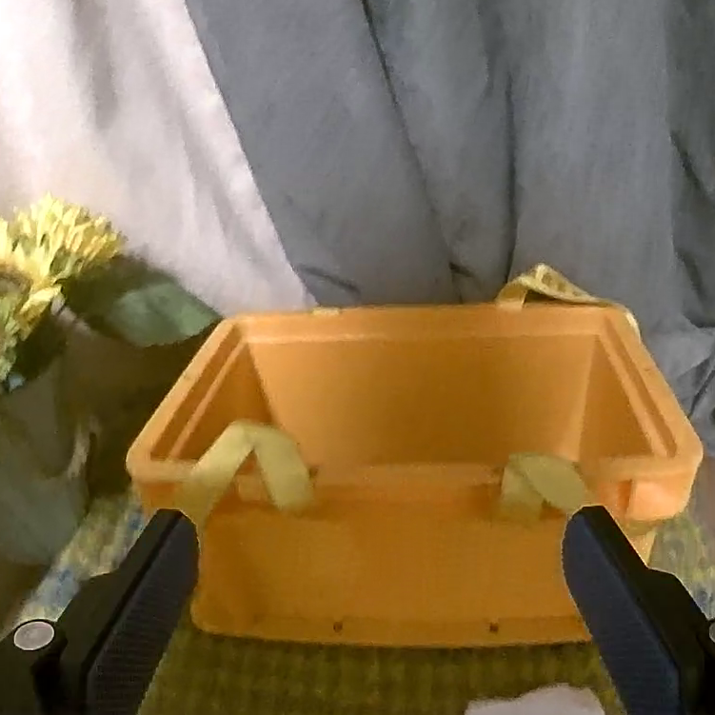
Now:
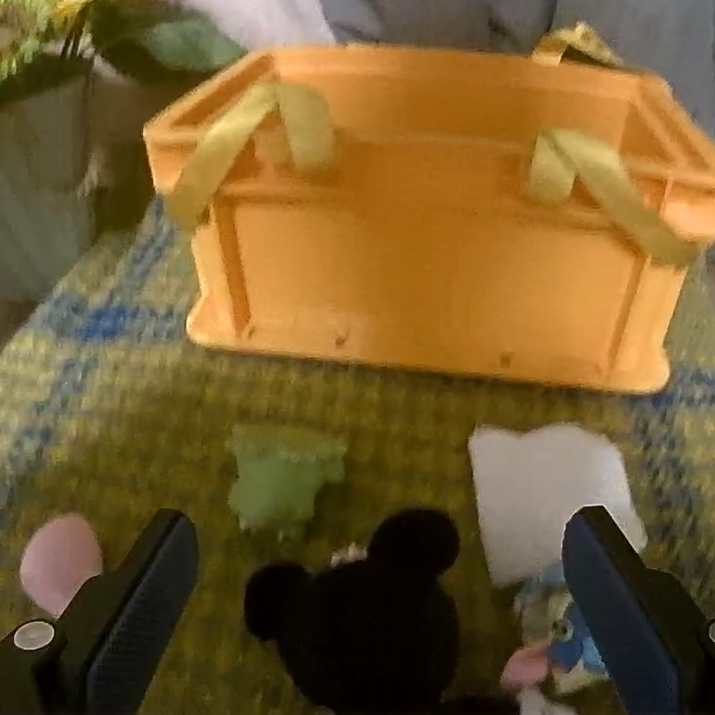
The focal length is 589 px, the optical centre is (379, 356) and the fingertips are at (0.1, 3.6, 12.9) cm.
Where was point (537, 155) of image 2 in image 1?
[505, 485]
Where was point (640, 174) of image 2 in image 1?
[605, 479]
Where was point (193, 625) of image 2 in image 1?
out of view
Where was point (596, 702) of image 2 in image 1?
out of view
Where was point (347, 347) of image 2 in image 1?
[345, 632]
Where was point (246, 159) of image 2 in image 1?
[229, 498]
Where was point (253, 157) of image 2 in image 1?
[236, 496]
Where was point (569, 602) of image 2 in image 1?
out of view
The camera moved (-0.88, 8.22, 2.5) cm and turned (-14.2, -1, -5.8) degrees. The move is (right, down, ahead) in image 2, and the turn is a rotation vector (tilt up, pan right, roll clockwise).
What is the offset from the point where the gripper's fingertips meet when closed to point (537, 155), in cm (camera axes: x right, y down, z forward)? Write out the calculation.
Match in image 1: (505, 485)
Lens distortion: too large to triangulate
Depth by eye ≈ 22.6 cm
Right of the camera ≈ 6.5 cm
Down from the camera ≈ -8.2 cm
Offset = (right, down, depth) - fingertips = (6.5, -8.2, 22.6) - (0.1, 3.6, 12.9) = (6.4, -11.8, 9.7) cm
Between the fingers? no
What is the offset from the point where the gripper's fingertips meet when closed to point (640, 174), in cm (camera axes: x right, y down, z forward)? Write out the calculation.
Match in image 1: (605, 479)
Lens distortion: too large to triangulate
Depth by eye ≈ 22.6 cm
Right of the camera ≈ 11.2 cm
Down from the camera ≈ -7.8 cm
Offset = (right, down, depth) - fingertips = (11.2, -7.8, 22.6) - (0.1, 3.6, 12.9) = (11.1, -11.4, 9.7) cm
Between the fingers? no
